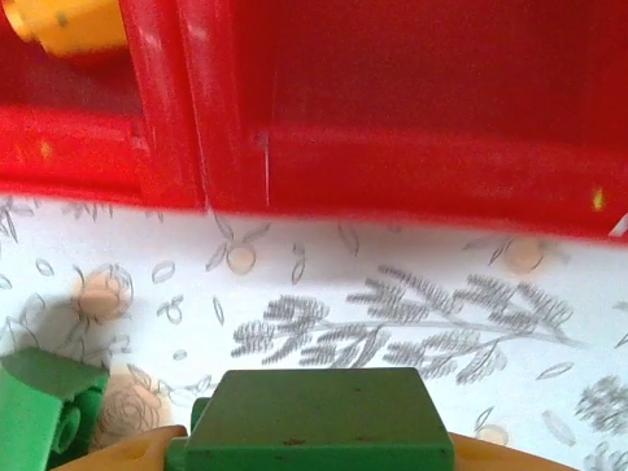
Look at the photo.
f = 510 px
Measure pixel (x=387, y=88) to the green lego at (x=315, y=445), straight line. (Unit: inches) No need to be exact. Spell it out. five inches
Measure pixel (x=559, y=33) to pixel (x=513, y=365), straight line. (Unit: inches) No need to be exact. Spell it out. four inches
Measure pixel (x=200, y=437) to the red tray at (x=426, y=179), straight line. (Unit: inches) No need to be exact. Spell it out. three inches
